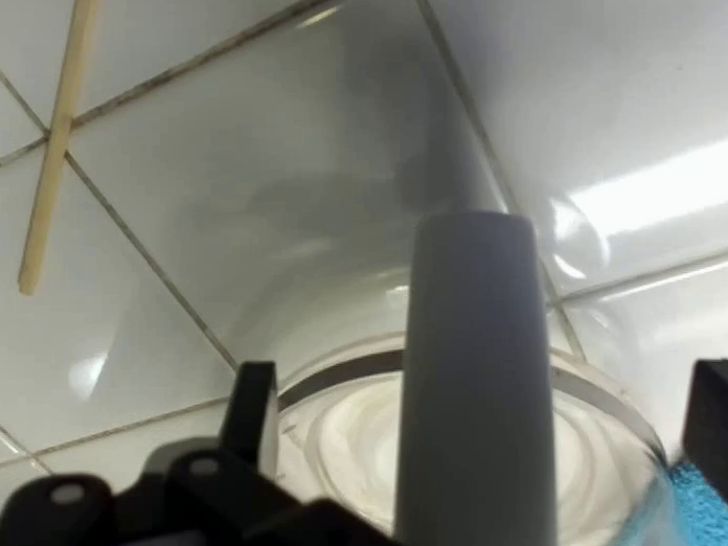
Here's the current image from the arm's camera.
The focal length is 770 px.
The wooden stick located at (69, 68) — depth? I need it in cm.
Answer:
20.6 cm
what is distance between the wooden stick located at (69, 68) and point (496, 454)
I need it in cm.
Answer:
15.1 cm
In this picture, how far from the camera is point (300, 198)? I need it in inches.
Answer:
8.8 in
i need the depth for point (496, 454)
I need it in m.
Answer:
0.144 m
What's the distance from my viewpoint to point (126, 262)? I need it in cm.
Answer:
24.6 cm
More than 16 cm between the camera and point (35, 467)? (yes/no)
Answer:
Yes
